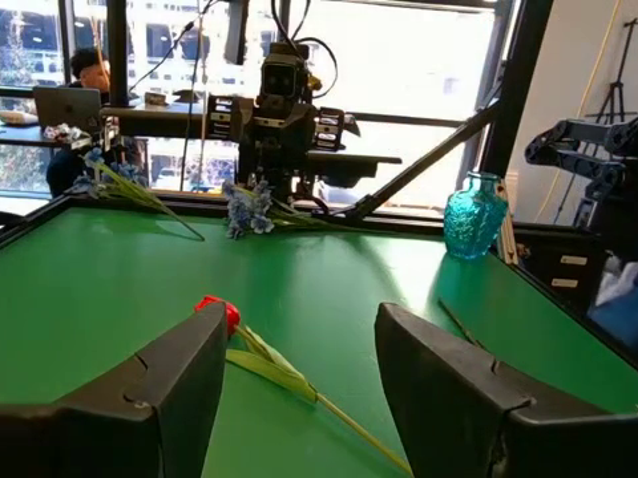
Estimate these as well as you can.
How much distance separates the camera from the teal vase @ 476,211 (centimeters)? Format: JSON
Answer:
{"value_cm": 64.5}
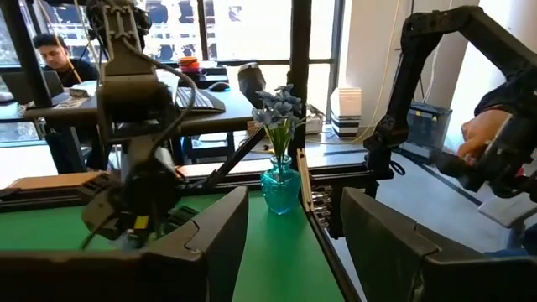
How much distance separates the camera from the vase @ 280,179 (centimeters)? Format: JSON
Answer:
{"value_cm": 58.0}
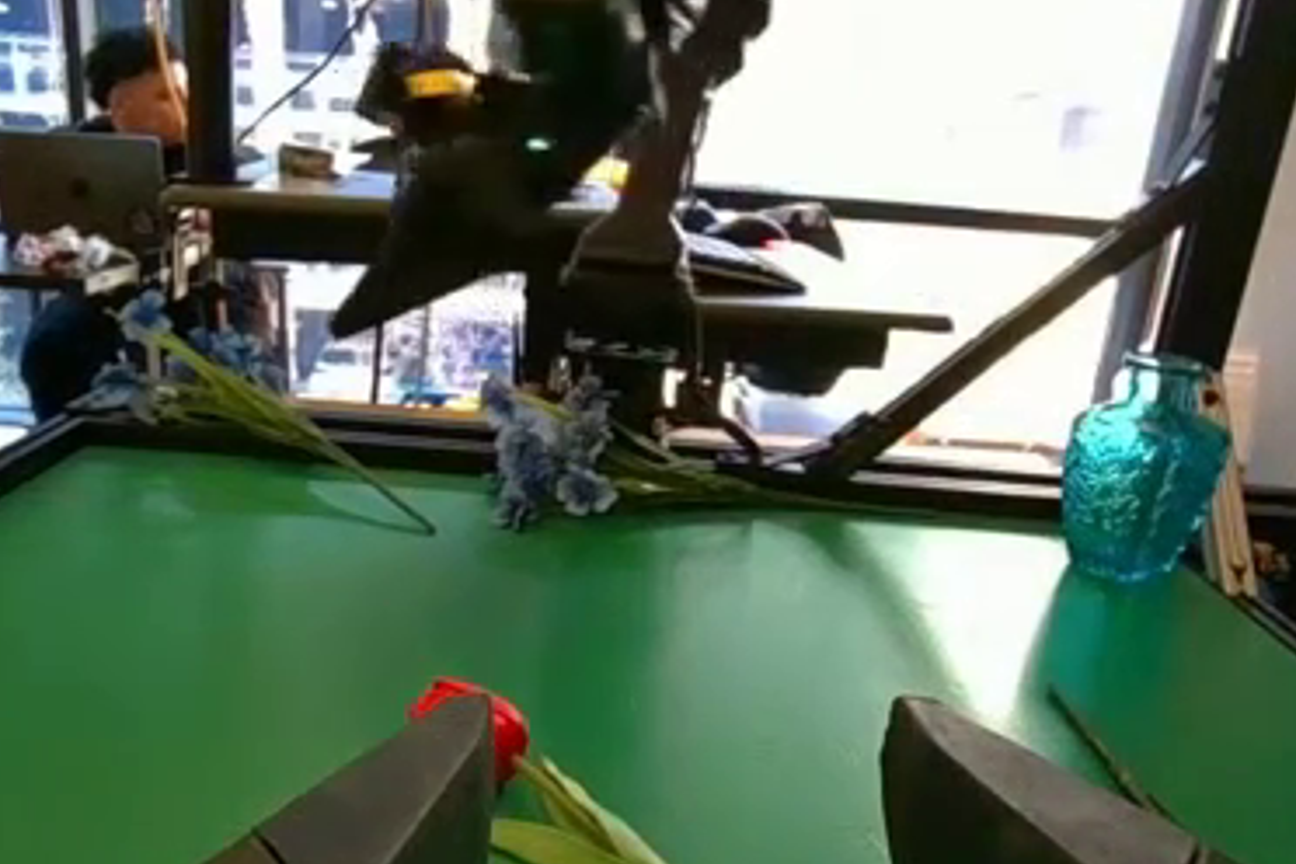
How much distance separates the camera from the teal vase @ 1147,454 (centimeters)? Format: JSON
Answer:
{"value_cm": 64.5}
